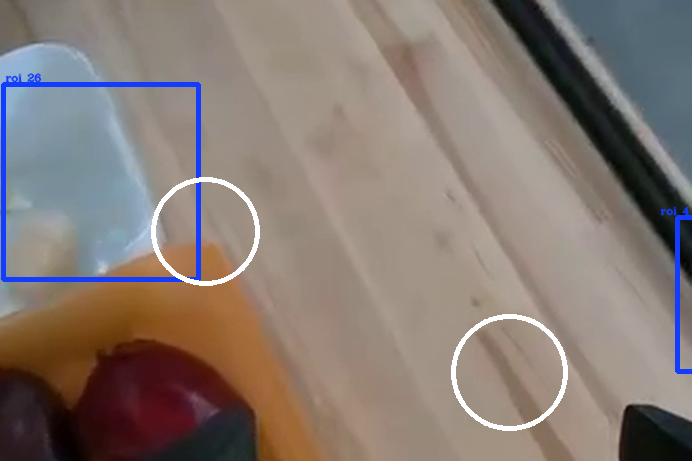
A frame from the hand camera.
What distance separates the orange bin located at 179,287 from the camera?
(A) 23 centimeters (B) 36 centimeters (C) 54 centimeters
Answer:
B
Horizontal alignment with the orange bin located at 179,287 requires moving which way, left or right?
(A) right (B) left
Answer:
B
